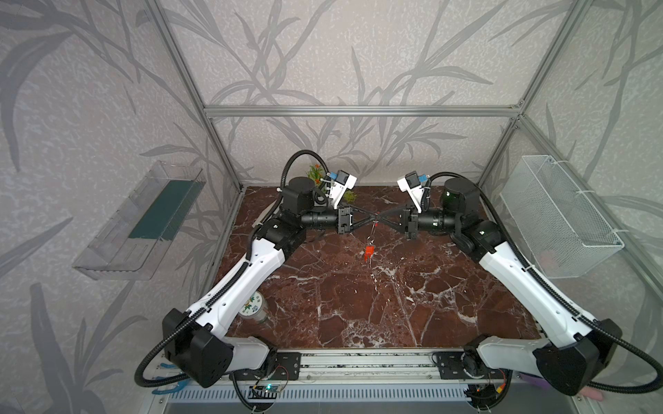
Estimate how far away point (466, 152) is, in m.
1.16
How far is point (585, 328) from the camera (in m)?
0.40
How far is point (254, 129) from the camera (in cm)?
104.9
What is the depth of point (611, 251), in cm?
61.8
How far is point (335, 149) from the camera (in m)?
1.14
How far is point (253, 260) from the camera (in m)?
0.48
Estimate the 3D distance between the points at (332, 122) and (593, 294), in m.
1.00
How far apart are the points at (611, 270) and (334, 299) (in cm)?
78.1
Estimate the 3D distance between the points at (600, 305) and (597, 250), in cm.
20.2
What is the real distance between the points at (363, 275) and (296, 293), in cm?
25.0
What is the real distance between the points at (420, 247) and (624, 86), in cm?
72.6
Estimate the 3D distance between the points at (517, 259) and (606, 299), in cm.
44.4
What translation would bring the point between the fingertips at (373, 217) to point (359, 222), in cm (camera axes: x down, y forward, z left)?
1.3, -1.4, 3.6
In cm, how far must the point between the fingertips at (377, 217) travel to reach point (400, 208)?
6.5
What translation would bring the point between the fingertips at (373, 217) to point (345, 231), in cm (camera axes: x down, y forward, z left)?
3.2, -3.8, 7.1
